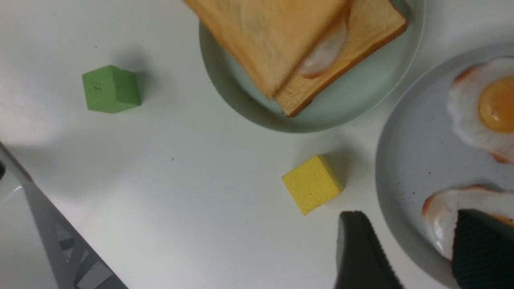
In Hebrew reading order, which of the yellow cube at 313,183 or the green cube at 111,88 would be read first? The yellow cube
Cutting the photo along a vertical line between the green cube at 111,88 and the yellow cube at 313,183, which half, right or left, would the green cube at 111,88 end up in? Left
